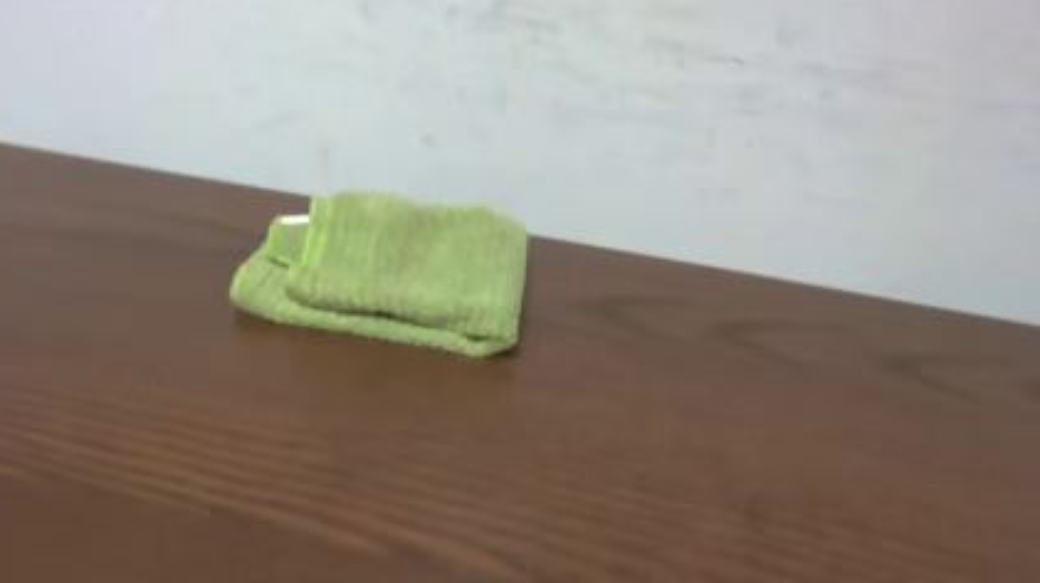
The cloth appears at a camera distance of 0.48 meters.
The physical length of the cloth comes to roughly 0.16 meters.
